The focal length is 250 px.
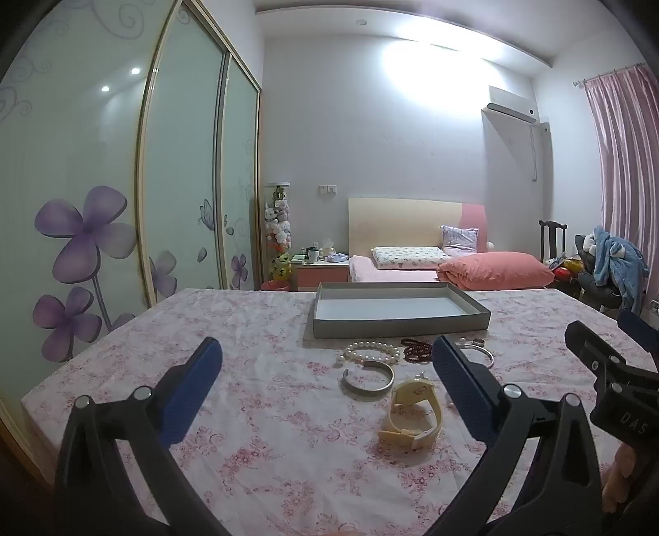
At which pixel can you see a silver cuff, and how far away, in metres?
(368, 379), 0.296 metres

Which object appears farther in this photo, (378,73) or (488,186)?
(488,186)

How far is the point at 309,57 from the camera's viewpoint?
6.677ft

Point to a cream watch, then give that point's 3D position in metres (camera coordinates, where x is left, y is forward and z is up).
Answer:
[412, 412], at (-0.090, 0.230, -0.155)

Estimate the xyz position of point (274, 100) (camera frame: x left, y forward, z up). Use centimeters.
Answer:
(56.6, 216.4, 174.7)

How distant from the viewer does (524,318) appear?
16.37 inches

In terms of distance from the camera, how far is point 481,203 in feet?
7.564

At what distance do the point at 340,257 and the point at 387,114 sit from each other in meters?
1.545

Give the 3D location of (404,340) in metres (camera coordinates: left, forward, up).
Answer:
(-0.122, 0.386, -0.116)

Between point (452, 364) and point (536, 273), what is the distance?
1.602 metres

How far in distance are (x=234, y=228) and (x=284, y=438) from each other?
1.834m

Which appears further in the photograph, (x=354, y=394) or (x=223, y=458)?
(x=354, y=394)

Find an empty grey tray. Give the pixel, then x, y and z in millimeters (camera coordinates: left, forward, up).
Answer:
(396, 324), at (-108, 392, -89)

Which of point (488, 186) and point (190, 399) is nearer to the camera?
point (190, 399)

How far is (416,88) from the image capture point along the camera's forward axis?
2071mm

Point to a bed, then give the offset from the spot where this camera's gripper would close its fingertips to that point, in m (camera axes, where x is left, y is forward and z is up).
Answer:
(453,264), offset (-0.787, 1.333, 0.062)

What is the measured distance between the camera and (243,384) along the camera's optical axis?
279 millimetres

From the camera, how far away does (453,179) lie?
2275 mm

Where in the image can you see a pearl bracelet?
(373, 351)

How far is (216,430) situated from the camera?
0.654 feet

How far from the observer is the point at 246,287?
6.924ft

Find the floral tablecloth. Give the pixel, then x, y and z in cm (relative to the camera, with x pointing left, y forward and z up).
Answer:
[247,371], at (10.9, 30.7, -13.7)

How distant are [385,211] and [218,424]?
231.9 centimetres
